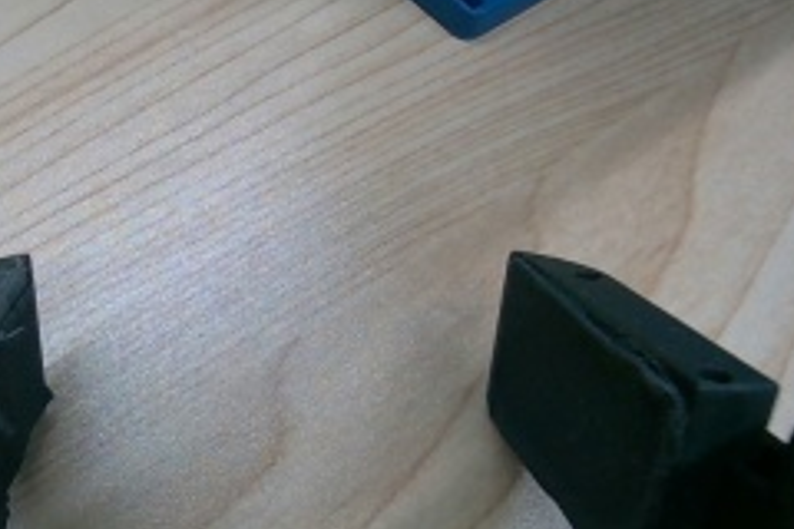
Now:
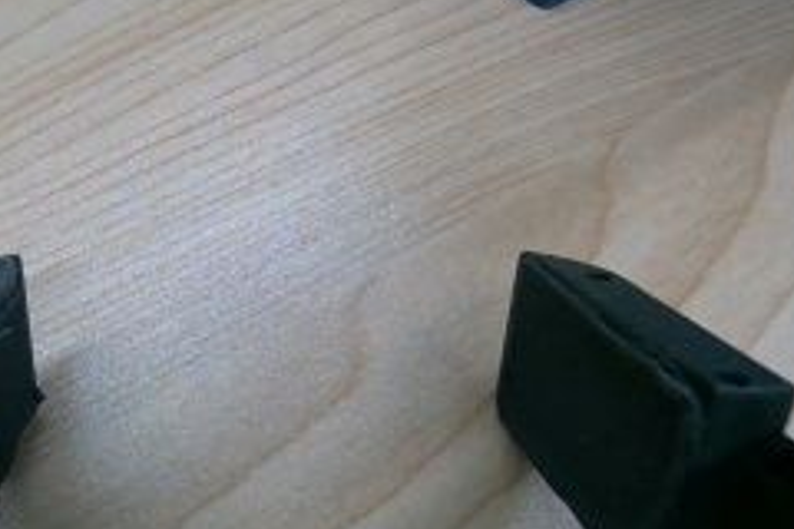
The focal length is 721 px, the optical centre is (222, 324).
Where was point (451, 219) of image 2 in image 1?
[375, 271]
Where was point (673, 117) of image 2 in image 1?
[599, 149]
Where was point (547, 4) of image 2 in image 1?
[468, 37]
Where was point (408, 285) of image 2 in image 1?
[332, 345]
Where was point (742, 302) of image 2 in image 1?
hidden
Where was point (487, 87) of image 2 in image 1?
[410, 127]
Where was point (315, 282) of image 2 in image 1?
[236, 347]
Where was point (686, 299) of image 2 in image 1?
hidden
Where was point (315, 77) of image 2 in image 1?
[233, 125]
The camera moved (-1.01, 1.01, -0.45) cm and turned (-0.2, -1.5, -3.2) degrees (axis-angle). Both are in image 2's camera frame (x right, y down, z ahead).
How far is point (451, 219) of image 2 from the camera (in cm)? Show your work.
In image 1: (375, 271)
Lens distortion: small
Without the rotation = (375, 271) rotated by (0.2, 1.5, 3.2) degrees = (398, 277)
Shift in y = 277 - 219 = 58 px
Pixels from centre = 277 - 324 = -47 px
Depth = (focal length * move down - pixels from centre * move ahead) / shift = (721 * 1.01 - (-47) * (-0.45)) / 58 = (728.21 - 21.15) / 58 = 707.06 / 58 = 12.2 cm
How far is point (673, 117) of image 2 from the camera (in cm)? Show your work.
In image 1: (599, 149)
Lens distortion: small
Without the rotation = (599, 149) rotated by (0.2, 1.5, 3.2) degrees = (633, 166)
Shift in y = 166 - 117 = 49 px
Pixels from centre = 166 - 324 = -158 px
Depth = (focal length * move down - pixels from centre * move ahead) / shift = (721 * 1.01 - (-158) * (-0.45)) / 49 = (728.21 - 71.1) / 49 = 657.11 / 49 = 13.4 cm
